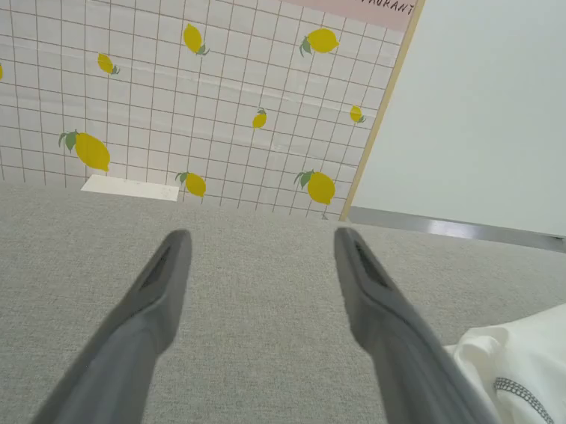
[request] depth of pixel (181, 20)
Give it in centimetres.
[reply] ~77.4 centimetres.
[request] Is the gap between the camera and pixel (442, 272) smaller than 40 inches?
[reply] Yes.
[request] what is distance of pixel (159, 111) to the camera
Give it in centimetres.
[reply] ~86.0 centimetres.
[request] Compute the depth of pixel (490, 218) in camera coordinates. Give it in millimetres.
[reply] ~1425 millimetres.
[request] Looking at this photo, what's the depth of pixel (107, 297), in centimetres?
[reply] ~28.0 centimetres.
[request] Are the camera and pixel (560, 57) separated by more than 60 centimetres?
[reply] Yes.
